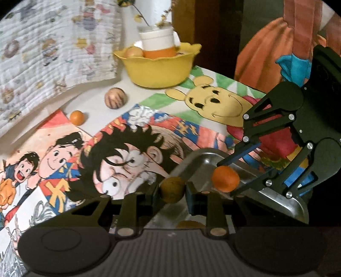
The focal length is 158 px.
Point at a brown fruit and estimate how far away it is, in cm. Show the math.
Location: (172, 189)
Edge pixels: (172, 177), (173, 203)
Size in the image = sqrt((173 - 172)^2 + (203 - 177)^2) = 26 px
Physical size ≈ 2.6 cm
Depth = focal length * physical size / size in the image = 158 * 2.6 / 26 = 15.8 cm
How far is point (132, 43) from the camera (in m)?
0.391
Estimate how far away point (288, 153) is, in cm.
23.9
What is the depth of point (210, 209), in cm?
8.2
